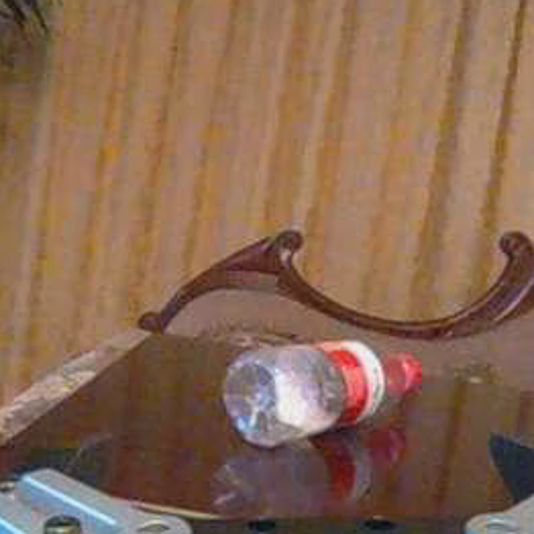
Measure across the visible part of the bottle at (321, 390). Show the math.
Real size: about 5.9 cm
Edges: (318, 345), (325, 430)
Size in pixels = sqrt((325 - 318)^2 + (430 - 345)^2) = 85 px
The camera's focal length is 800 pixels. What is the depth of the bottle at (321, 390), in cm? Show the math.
Depth = focal length * real size / size in pixels = 800 * 5.9 / 85 = 55.5 cm
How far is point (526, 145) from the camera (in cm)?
240.9
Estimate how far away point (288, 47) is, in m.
2.46
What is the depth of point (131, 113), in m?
2.51
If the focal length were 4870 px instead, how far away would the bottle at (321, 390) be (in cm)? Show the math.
Depth = focal length * real size / size in pixels = 4870 * 5.9 / 85 = 338.0 cm
